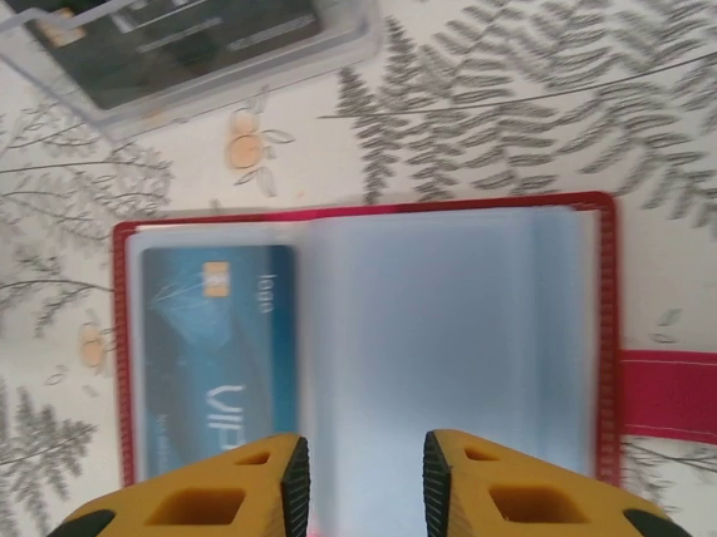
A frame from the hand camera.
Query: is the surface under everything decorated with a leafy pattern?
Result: yes, it has grey fern-like leaves printed on it.
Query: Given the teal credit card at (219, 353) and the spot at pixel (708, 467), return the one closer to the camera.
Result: the spot at pixel (708, 467)
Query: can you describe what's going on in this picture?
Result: an open red holder with clear sleeves is lying on a white surface printed with grey fern-like leaves and small orange fruit or berries. a blue card with a gold chip sits in the left side, and a clear plastic case with something dark in it is at the top left. two yellow gripper fingers with dark tips reach in from the bottom.
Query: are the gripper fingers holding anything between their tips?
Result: no, the gap is empty
